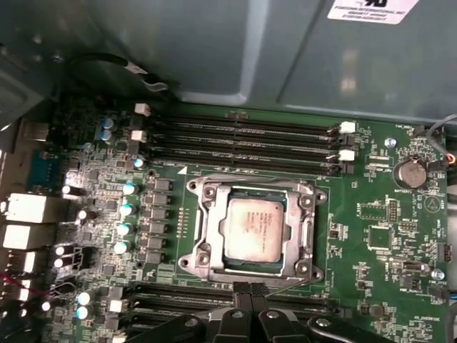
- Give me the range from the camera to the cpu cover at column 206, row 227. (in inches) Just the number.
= 7.9
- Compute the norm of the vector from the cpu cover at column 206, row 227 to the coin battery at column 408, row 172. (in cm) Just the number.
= 15.4
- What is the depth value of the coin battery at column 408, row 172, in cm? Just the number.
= 20.6
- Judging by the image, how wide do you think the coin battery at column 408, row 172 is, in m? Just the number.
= 0.025
